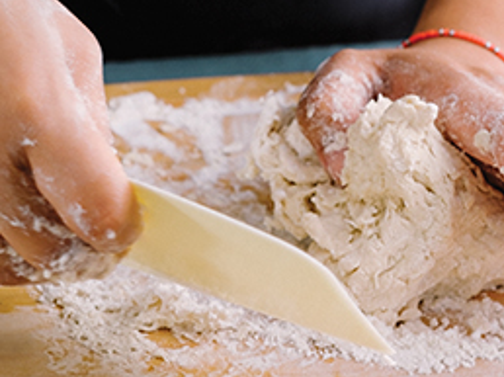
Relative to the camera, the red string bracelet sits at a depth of 74.1 cm.
